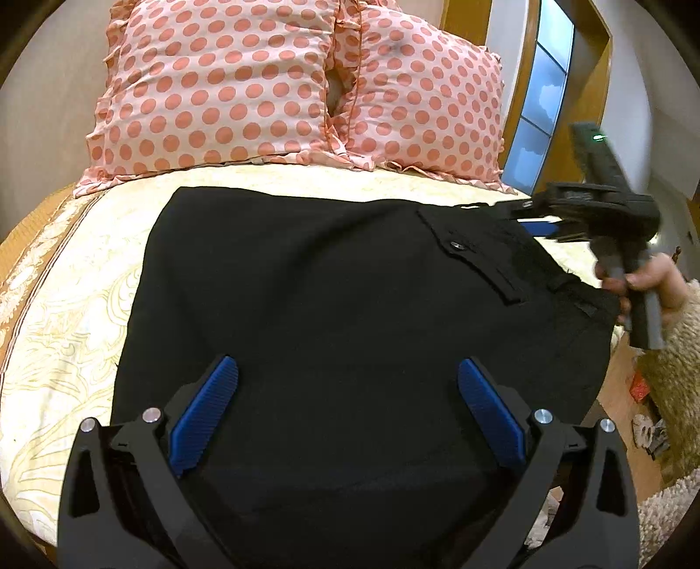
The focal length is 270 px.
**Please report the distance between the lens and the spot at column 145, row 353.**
9.9 cm.

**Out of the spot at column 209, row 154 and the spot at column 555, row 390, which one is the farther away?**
The spot at column 209, row 154.

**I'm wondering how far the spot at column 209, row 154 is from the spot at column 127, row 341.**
34.5 cm.

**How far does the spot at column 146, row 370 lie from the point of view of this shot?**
9.4 cm.

